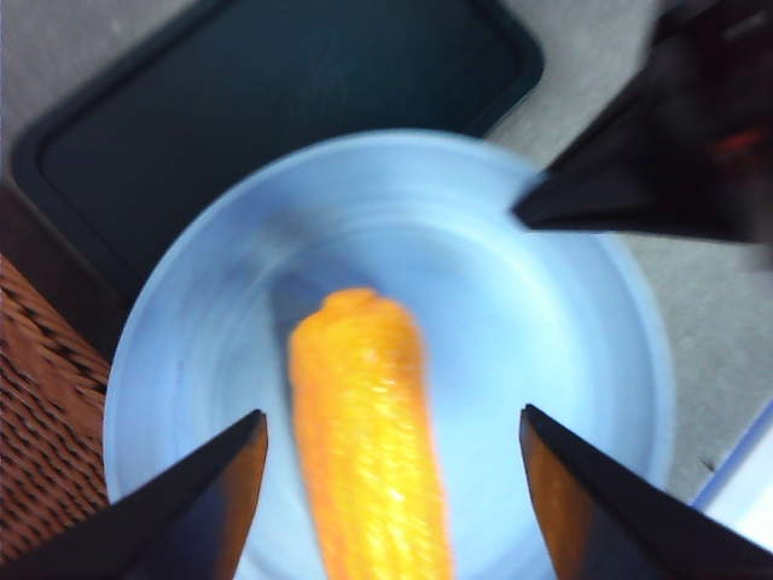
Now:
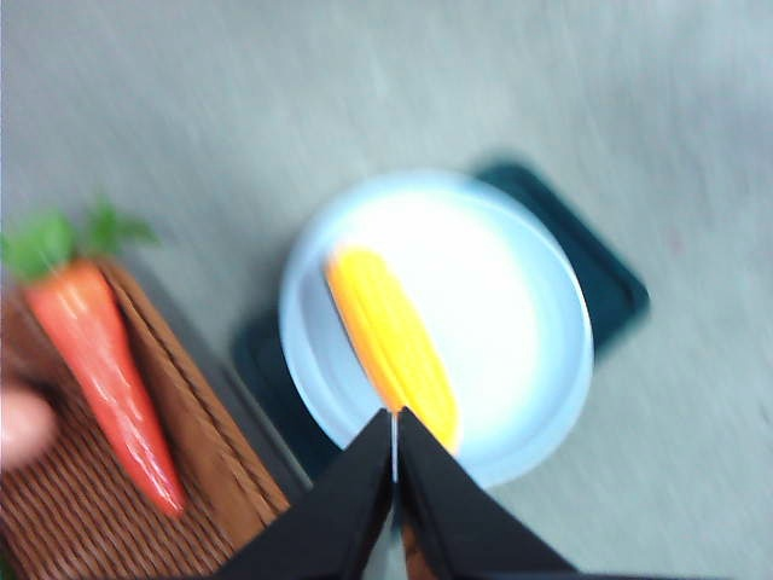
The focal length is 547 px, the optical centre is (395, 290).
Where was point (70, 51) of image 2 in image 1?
out of view
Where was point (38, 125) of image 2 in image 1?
out of view
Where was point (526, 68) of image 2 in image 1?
out of view
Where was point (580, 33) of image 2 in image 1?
out of view
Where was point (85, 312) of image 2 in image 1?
out of view
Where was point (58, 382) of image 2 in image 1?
out of view
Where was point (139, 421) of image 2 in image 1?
out of view
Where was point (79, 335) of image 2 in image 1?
out of view
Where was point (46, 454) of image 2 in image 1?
out of view
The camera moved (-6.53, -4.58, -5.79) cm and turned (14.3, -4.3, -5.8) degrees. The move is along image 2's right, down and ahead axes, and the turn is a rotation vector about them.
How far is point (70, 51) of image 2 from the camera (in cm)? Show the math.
Same point in image 1: out of view, so can't triangulate
Depth: about 47.0 cm
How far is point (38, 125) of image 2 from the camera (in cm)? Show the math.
Same point in image 1: out of view, so can't triangulate
Depth: about 44.1 cm
